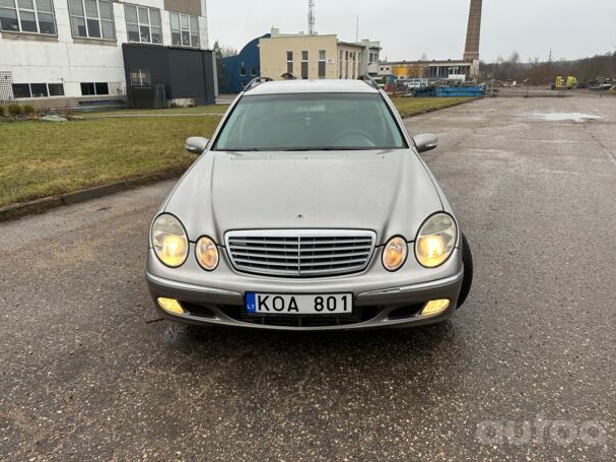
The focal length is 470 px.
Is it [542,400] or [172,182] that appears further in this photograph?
[172,182]

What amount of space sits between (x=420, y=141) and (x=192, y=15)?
3403 centimetres

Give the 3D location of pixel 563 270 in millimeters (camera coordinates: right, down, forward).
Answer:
(2155, 334, 4013)

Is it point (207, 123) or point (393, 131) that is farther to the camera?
point (207, 123)

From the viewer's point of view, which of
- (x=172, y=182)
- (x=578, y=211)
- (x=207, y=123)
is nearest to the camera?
(x=578, y=211)

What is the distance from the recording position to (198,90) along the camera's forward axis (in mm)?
33113

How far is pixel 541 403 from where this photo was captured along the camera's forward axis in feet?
7.72

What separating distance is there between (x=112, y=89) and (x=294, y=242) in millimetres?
30059

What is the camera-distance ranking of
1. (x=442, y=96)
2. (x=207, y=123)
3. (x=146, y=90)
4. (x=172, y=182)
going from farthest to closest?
(x=442, y=96) → (x=146, y=90) → (x=207, y=123) → (x=172, y=182)

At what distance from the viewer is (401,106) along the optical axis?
1104 inches

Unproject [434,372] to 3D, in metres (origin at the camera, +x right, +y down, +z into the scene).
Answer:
(0.70, 0.78, 2.61)

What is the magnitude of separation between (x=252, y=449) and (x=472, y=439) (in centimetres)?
98

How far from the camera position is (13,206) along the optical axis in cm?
568

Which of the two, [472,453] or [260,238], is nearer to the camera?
[472,453]

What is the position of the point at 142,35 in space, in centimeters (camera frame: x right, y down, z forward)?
(-1057, -1251, 2990)

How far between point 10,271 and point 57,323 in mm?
1287

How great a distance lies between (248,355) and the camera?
277 cm

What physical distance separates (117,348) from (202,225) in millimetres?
974

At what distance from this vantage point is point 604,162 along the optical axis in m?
9.30

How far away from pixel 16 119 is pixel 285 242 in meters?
19.3

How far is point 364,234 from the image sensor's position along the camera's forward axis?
2.46 metres

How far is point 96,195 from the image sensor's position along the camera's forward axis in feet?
21.9

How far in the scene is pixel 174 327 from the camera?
309cm
